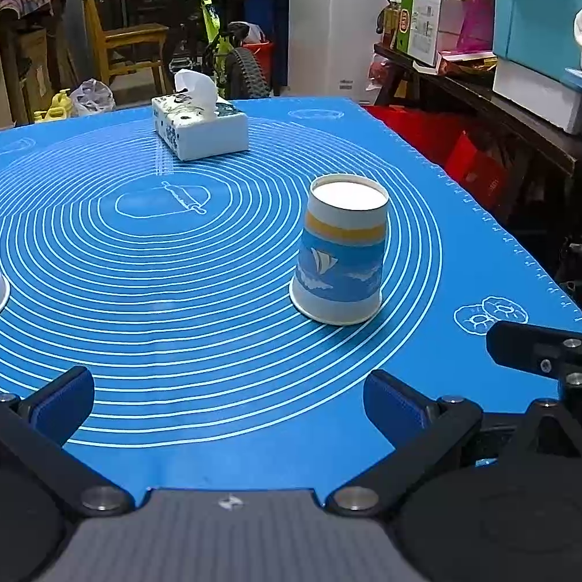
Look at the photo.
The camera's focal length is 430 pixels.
Input: Which side edge, right or left, would the tissue box seen at <201, 124> leave the frame through if it took the shortest horizontal path out?
Output: left
Input: Which thirds line could the tissue box seen at <201, 124> reach without crossing the centre of the frame: left or right?
Output: left
